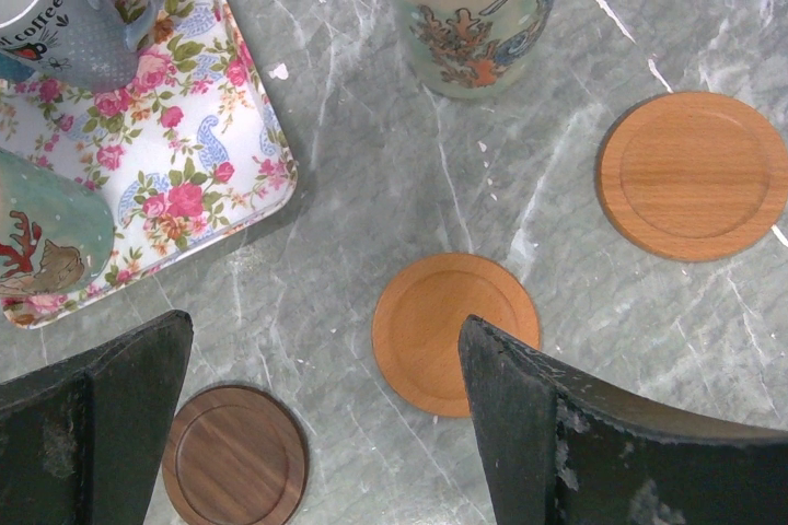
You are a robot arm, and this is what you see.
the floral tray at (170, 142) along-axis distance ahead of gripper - 174 mm
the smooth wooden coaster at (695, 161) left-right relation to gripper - right
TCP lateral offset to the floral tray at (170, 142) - left by 107 mm
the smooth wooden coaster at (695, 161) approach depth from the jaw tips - 119 mm
